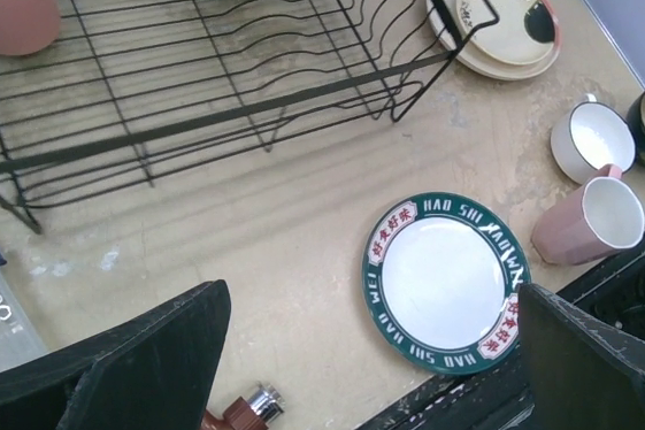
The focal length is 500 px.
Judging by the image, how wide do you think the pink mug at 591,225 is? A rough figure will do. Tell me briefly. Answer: 7 centimeters
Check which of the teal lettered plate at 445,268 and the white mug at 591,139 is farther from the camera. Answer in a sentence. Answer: My answer is the white mug.
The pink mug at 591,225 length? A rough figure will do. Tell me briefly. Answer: 12 centimeters end to end.
